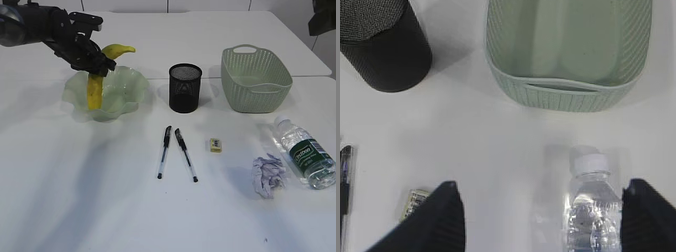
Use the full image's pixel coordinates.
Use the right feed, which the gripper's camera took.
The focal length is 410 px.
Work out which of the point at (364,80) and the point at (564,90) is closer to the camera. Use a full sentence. In this photo, of the point at (364,80) and the point at (564,90), the one closer to the camera is the point at (564,90).
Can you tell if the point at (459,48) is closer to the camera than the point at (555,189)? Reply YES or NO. NO
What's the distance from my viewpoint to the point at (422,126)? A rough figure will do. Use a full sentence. Relative to the camera, the point at (422,126) sits at a depth of 0.45 meters.
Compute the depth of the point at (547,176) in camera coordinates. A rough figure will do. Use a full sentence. The point at (547,176) has a depth from the camera of 0.42 meters.
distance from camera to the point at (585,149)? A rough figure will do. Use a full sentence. The point at (585,149) is at a depth of 0.43 meters.
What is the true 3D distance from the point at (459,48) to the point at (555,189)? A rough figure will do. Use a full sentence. The straight-line distance between the point at (459,48) and the point at (555,189) is 0.20 meters.
